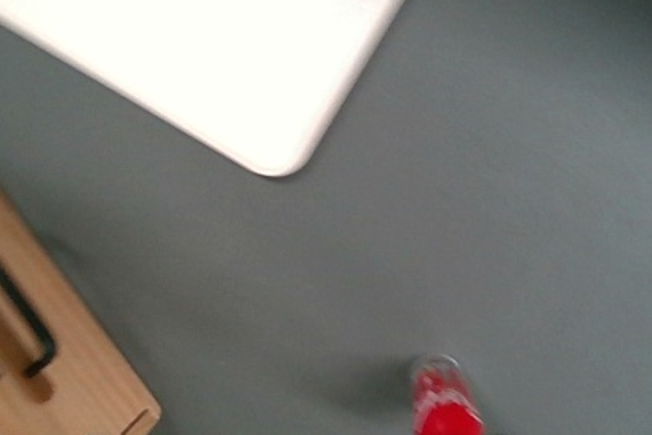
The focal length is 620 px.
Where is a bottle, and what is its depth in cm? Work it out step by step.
Position in the image: (446, 421)
Edges: (414, 434), (481, 430)
Span in pixels = sqrt((481 - 414)^2 + (434 - 430)^2) = 67 px
Physical span ≈ 5.1 cm
Distance = focal length * physical span / span in pixels = 620 * 5.1 / 67 = 47.2 cm
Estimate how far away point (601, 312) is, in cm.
55.2
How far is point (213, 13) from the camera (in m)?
0.536
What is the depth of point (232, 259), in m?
0.571
